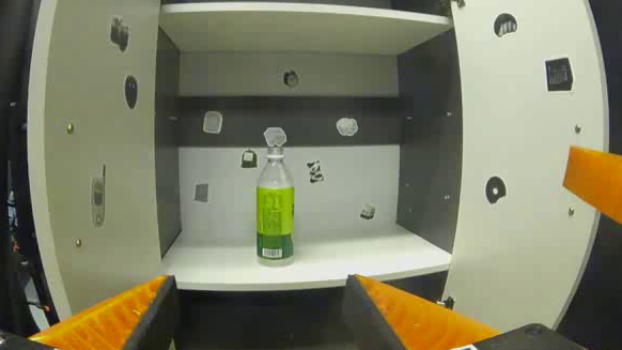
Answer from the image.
Depth to the spot at pixel x=111, y=169, please. Answer in centimeters. Round it.
Answer:
28
Could you check if the spot at pixel x=207, y=257 is closer to the camera than 70 centimetres?
Answer:
yes
Please determine whether the spot at pixel x=453, y=303 is closer to the camera than the spot at pixel x=44, y=168.
Answer:
no
From the camera, how far is the spot at pixel x=42, y=194? Answer in centimeters. Round it.
Answer:
17
Along the viewing direction, how far away is the spot at pixel x=47, y=56? Answer in centimeters. Round it.
Answer:
16
How far apart are the spot at pixel x=44, y=168 and the spot at pixel x=47, y=56 in real space, point to point? Answer in centimeters. Round it.
Answer:
8
Find the depth of the spot at pixel x=19, y=217. Answer in centimeters. Round it.
Answer:
64
Compute the norm of the vector from the spot at pixel x=207, y=257 to the spot at pixel x=19, y=217. Answer in centimeters. Round it.
Answer:
56
